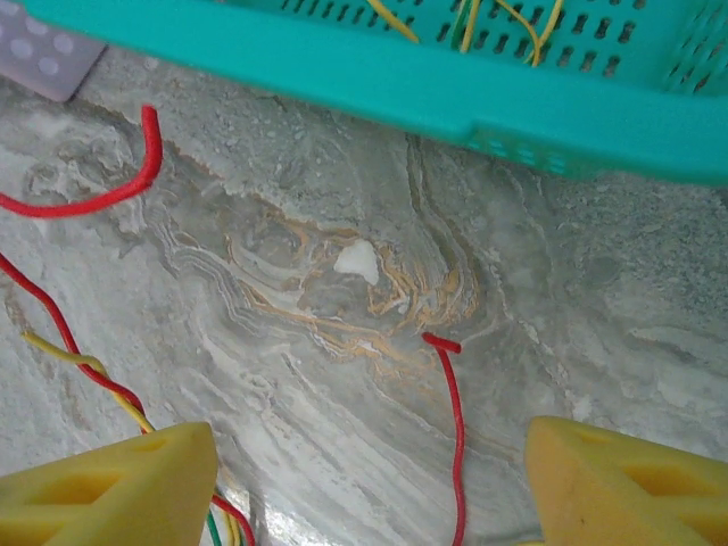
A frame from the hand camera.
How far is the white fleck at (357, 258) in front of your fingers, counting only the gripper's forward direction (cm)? Something like 11.1 cm.
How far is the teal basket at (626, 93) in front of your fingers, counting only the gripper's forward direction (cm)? Something like 0.7 cm.
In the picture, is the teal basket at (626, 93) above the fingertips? Yes.
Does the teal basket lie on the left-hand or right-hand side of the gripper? Right, I think.
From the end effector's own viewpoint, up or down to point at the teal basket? Move the hand up.
